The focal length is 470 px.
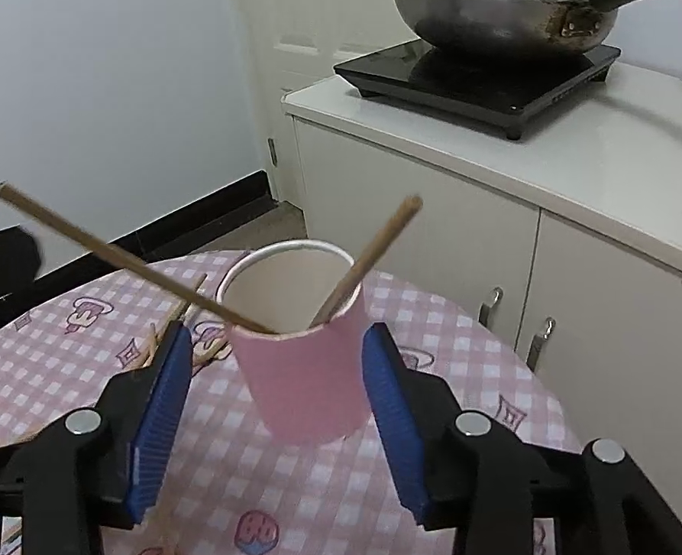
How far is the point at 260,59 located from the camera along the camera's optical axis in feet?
5.030

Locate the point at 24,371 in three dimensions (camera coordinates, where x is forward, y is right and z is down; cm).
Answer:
(36.0, -28.6, 9.7)

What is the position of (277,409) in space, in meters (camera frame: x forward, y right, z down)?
(0.274, -0.036, 0.079)

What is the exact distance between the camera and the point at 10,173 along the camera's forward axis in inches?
49.95

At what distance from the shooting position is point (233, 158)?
1.810 meters

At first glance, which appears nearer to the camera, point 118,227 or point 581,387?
point 581,387

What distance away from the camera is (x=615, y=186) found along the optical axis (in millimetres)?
367

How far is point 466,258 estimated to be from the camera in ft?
1.637

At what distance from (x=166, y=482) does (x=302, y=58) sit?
1.350 meters

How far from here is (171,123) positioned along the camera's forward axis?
1.576 metres

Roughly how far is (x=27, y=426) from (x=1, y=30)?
1388 millimetres

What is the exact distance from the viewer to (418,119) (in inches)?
20.41

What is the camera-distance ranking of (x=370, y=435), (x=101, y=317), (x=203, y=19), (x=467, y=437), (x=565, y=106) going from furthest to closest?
(x=203, y=19) → (x=565, y=106) → (x=101, y=317) → (x=370, y=435) → (x=467, y=437)

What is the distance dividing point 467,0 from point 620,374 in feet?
1.343

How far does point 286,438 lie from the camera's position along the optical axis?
29.7 centimetres

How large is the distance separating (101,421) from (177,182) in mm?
1771

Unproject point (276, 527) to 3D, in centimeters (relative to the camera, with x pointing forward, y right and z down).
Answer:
(25.3, -3.3, 15.0)

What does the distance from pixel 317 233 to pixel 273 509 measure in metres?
0.518

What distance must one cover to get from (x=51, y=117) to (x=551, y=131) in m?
1.482

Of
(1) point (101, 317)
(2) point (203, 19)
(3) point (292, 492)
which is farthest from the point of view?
(2) point (203, 19)

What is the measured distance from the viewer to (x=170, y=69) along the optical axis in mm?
1474

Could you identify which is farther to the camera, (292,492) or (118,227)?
(118,227)

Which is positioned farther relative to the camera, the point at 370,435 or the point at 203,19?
the point at 203,19
